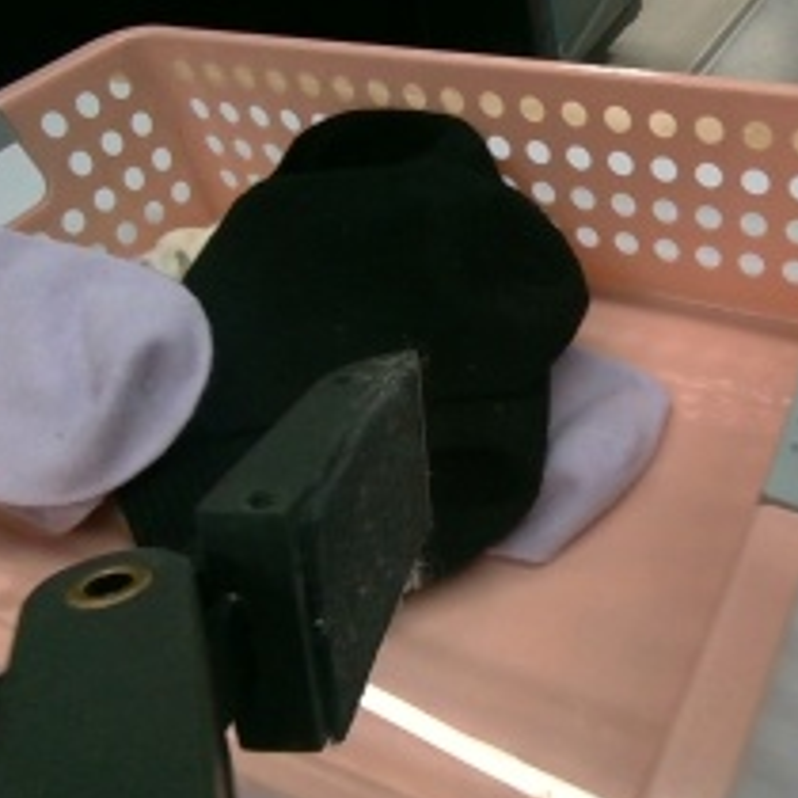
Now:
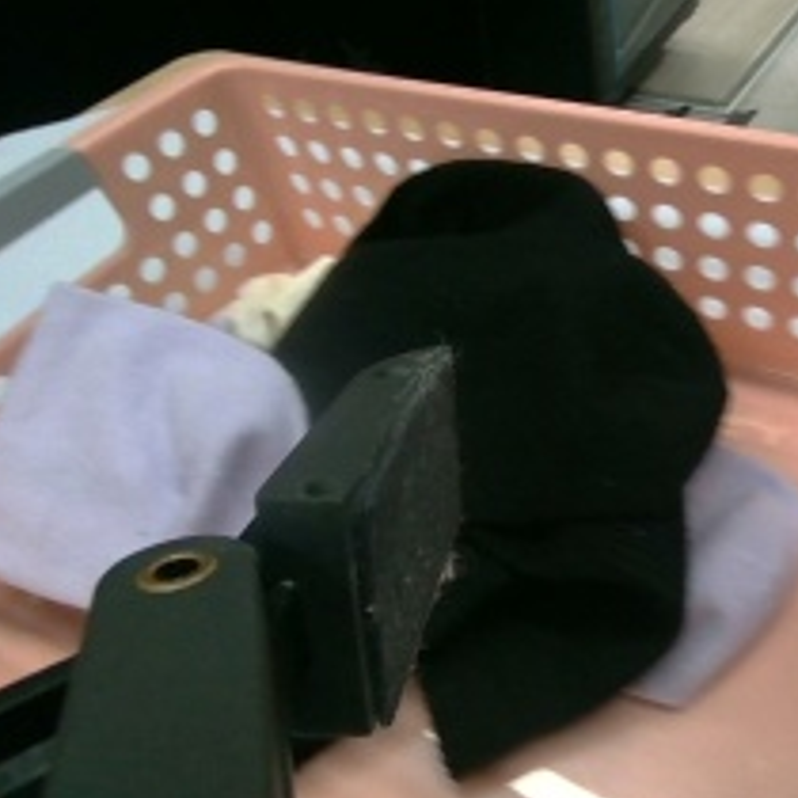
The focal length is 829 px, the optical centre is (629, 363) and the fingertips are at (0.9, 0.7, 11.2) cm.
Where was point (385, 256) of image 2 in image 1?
[280, 191]
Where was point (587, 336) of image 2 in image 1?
[458, 249]
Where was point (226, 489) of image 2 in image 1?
[135, 392]
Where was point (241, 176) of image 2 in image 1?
[157, 138]
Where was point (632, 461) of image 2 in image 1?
[494, 350]
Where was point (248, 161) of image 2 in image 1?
[164, 124]
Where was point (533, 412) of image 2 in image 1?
[410, 314]
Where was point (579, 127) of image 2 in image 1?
[456, 73]
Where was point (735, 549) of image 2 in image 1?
[595, 430]
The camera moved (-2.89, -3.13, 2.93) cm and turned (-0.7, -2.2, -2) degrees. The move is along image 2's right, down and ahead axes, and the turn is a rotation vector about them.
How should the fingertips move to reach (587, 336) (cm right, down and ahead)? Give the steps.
In image 1: (458, 249)
Lens distortion: small
Without the rotation = (458, 249) rotated by (0.7, 2.2, 2) degrees = (495, 234)
Parallax in y = 234 - 336 = -102 px
Pixels from centre = 234 - 363 = -129 px
Depth = (focal length × move down - pixels from centre × move ahead) / parallax = (829 × (-3.13) - (-129) × 2.93) / (-102) = (-2594.77 - (-377.97)) / (-102) = -2216.8 / (-102) = 21.7 cm
Right of the camera = (x - centre x) × depth / focal length = (587 - 629) × 21.7 / 829 = -1.1 cm
Down from the camera = (y - centre y) × depth / focal length = (336 - 363) × 21.7 / 829 = -0.7 cm
Offset = (right, down, depth) - fingertips = (-1.1, -0.7, 21.7) - (0.9, 0.7, 11.2) = (-2.0, -1.4, 10.5) cm
If I closed now, would that point be between the fingertips? no
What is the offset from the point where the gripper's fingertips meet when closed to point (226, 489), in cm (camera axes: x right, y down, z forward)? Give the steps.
In image 1: (135, 392)
Lens distortion: small
Without the rotation = (135, 392) rotated by (0.7, 2.2, 2) degrees = (177, 365)
Parallax in y = 365 - 489 = -124 px
Pixels from centre = 365 - 363 = 2 px
Depth = (focal length × move down - pixels from centre × move ahead) / parallax = (829 × (-3.13) - 2 × 2.93) / (-124) = (-2594.77 - 5.86) / (-124) = -2600.63 / (-124) = 21.0 cm
Right of the camera = (x - centre x) × depth / focal length = (226 - 629) × 21.0 / 829 = -10.2 cm
Down from the camera = (y - centre y) × depth / focal length = (489 - 363) × 21.0 / 829 = 3.2 cm
Offset = (right, down, depth) - fingertips = (-10.2, 3.2, 21.0) - (0.9, 0.7, 11.2) = (-11.1, 2.5, 9.8) cm
If I closed now, would that point be between the fingertips? no
